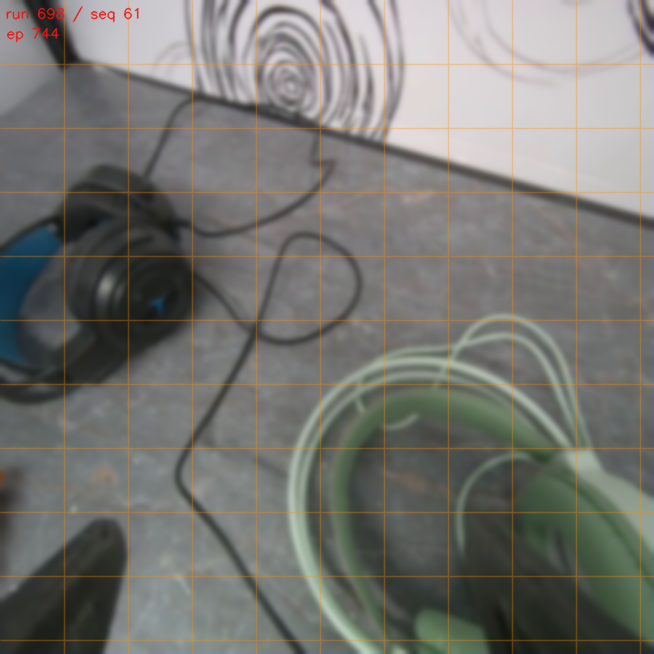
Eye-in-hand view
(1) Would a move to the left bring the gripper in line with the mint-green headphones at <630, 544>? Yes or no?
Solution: no
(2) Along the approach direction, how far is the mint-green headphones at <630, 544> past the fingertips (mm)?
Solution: 44 millimeters along the approach axis.
